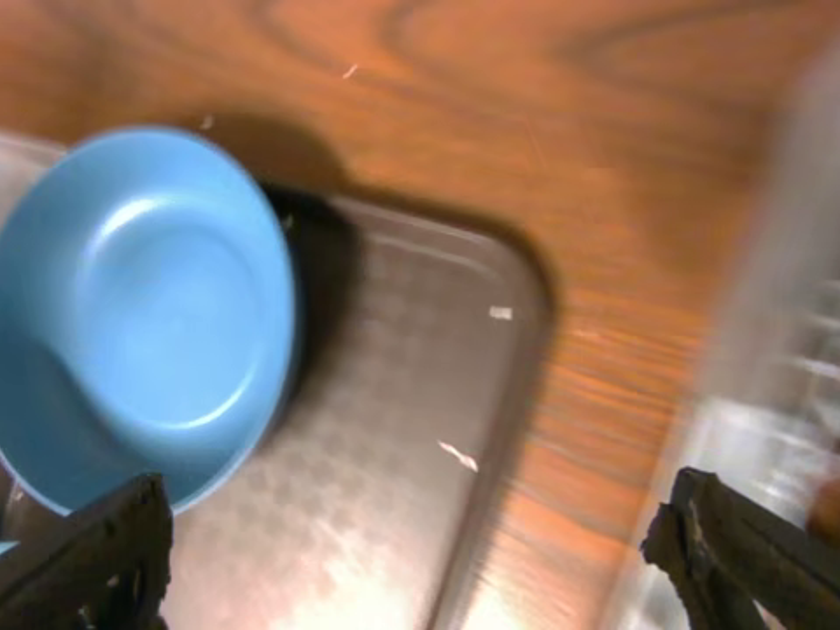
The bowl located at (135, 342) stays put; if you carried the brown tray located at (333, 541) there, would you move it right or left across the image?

Left

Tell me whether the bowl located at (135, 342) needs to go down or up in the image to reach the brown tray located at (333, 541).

Down

